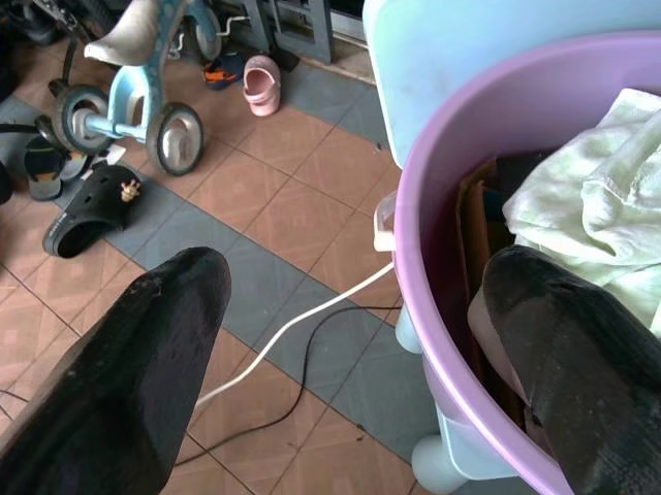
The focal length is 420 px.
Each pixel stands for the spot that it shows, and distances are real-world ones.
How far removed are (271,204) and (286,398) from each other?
1.439 feet

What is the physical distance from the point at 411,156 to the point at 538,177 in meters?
0.092

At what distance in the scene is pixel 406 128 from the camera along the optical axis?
367 mm

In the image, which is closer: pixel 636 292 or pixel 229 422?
pixel 636 292

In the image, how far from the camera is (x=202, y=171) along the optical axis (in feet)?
3.482

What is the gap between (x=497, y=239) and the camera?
1.030 ft

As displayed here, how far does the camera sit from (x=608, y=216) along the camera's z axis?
245 millimetres

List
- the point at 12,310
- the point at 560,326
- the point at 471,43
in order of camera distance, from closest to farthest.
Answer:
the point at 560,326
the point at 471,43
the point at 12,310

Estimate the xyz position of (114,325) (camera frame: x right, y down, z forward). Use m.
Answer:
(-0.034, 0.012, 0.064)

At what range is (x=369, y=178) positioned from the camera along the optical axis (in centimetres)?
98.8

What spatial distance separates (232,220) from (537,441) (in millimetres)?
853

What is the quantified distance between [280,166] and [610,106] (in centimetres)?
79.6

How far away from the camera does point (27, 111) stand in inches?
48.57

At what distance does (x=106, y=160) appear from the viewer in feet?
3.671

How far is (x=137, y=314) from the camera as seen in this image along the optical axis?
0.067 metres

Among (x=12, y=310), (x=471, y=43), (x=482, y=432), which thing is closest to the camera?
(x=482, y=432)

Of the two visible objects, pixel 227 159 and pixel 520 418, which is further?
pixel 227 159

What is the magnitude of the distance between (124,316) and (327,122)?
1060mm

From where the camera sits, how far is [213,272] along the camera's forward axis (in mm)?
93

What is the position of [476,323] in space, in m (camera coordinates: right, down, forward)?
(0.096, 0.051, 0.277)

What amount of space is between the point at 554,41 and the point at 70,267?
3.498 feet

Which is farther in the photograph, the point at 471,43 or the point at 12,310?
the point at 12,310

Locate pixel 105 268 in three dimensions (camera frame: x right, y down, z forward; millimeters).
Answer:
(-533, 53, 982)
